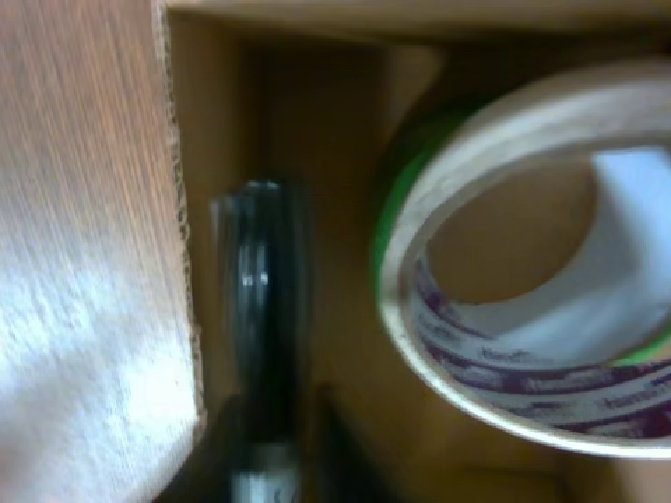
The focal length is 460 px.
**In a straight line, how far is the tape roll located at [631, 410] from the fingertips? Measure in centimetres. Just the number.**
9

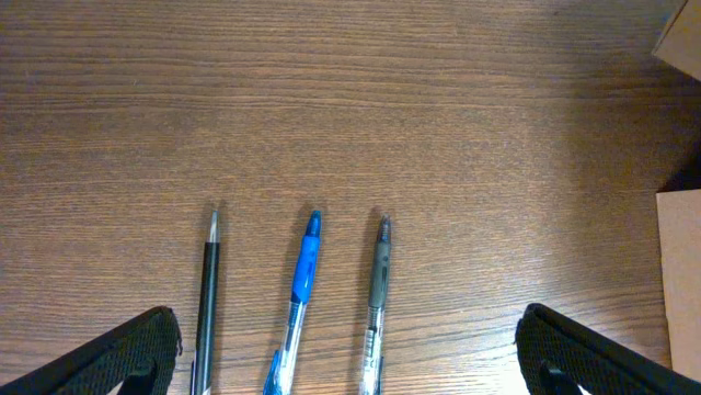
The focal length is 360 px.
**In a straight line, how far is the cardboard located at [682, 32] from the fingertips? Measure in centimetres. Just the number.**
28

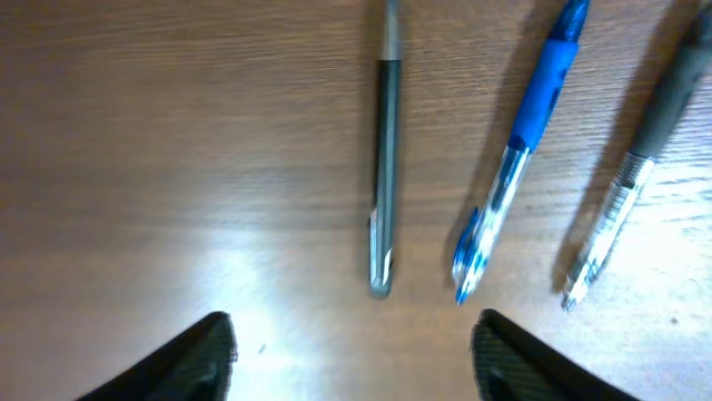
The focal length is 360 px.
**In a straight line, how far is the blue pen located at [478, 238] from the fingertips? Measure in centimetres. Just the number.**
10

